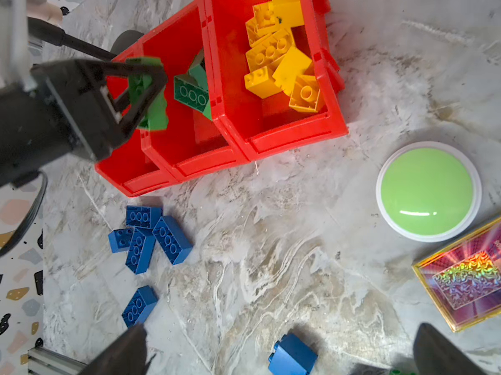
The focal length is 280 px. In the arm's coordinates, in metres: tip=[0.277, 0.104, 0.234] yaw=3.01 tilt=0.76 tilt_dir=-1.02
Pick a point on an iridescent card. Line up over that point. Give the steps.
Iridescent card: pixel (494, 270)
Going straight down, the gripper lands at: (391, 253)
Error right in the image: about 0.080 m
Error up in the image: about -0.005 m
Image right, in the arm's axes = (cos(yaw), sin(yaw)) = (cos(3.01), sin(3.01)) = (-0.991, 0.131)
Image up, in the arm's axes = (-sin(yaw), cos(yaw)) = (-0.131, -0.991)
Move = error right * image right + error up * image up = 0.080 * (-0.991, 0.131) + (-0.005) * (-0.131, -0.991) = (-0.079, 0.015) m
New position = tip + move = (0.277, 0.104) + (-0.079, 0.015) = (0.198, 0.119) m
Distance to move = sqrt((-0.079)^2 + 0.015^2) = 0.080 m
Lined up before moving (within 0.02 m)? 0.080 >= 0.02, so no
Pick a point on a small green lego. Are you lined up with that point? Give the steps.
Small green lego: pixel (188, 93)
Going straight down, the gripper lands at: (391, 253)
Error right in the image: about -0.248 m
Error up in the image: about 0.191 m
Image right, in the arm's axes = (cos(yaw), sin(yaw)) = (cos(3.01), sin(3.01)) = (-0.991, 0.131)
Image up, in the arm's axes = (-sin(yaw), cos(yaw)) = (-0.131, -0.991)
Move = error right * image right + error up * image up = -0.248 * (-0.991, 0.131) + 0.191 * (-0.131, -0.991) = (0.221, -0.222) m
New position = tip + move = (0.277, 0.104) + (0.221, -0.222) = (0.498, -0.118) m
Distance to move = sqrt(0.221^2 + (-0.222)^2) = 0.313 m
Lined up (within 0.02 m)? 0.313 >= 0.02, so no
